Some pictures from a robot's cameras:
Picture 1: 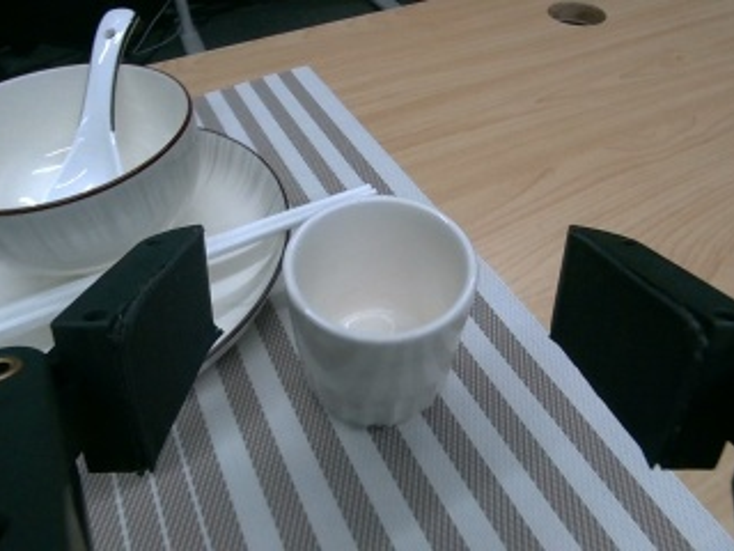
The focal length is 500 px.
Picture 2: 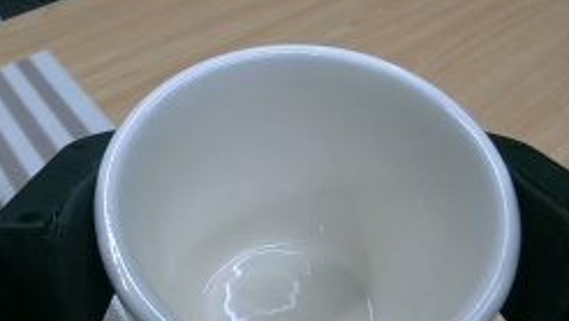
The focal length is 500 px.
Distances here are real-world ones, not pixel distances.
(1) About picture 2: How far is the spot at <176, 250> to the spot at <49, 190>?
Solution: Roughly 1.4 in.
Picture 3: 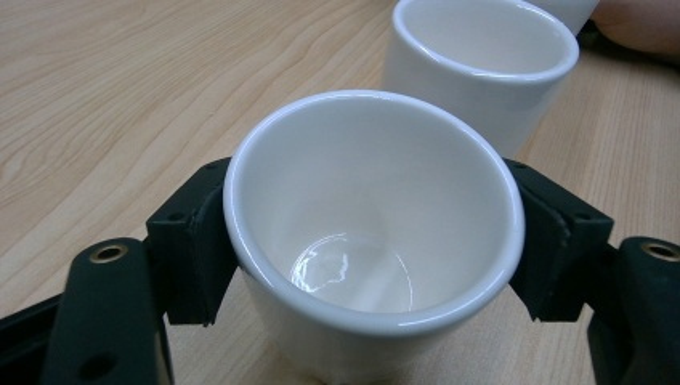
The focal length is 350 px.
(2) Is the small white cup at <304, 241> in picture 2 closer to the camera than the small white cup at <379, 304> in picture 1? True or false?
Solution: True.
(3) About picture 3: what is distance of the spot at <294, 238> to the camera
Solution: Roughly 4.5 in.
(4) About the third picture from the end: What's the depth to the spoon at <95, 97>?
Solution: Roughly 9.3 in.
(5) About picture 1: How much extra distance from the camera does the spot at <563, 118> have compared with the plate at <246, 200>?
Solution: Roughly 3.1 in.
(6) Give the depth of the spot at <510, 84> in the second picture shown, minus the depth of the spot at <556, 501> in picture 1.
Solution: 7.0 in.
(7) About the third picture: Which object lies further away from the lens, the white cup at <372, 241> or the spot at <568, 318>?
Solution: The white cup at <372, 241>.
